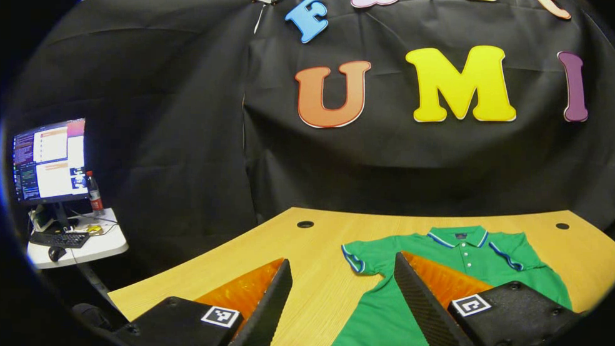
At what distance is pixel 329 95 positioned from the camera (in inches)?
22.23

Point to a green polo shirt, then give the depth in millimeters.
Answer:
(378, 323), 189 millimeters

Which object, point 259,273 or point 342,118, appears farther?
point 342,118

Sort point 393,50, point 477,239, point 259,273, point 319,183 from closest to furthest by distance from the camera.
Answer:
point 259,273 → point 477,239 → point 393,50 → point 319,183

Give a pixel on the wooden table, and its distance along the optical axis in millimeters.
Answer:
(315, 242), 479 millimeters

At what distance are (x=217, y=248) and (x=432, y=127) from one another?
68.3 cm

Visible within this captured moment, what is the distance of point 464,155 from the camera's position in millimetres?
408

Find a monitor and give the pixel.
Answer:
(50, 161)

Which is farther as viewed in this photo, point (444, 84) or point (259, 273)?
point (444, 84)

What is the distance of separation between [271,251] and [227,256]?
11.7 cm

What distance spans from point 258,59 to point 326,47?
0.272 metres

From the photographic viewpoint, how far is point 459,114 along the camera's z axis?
1.288 ft

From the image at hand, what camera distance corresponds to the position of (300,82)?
1.964 feet

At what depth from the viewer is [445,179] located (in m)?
0.453

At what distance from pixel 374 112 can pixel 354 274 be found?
46.4 cm

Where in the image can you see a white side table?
(97,248)

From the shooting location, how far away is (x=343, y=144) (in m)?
0.571

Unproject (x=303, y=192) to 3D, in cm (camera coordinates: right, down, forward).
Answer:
(-1.5, 7.8, 69.8)

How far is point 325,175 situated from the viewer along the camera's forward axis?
63.9cm

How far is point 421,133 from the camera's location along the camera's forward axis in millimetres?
459

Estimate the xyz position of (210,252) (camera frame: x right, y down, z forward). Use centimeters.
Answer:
(-26.4, 23.0, 44.8)
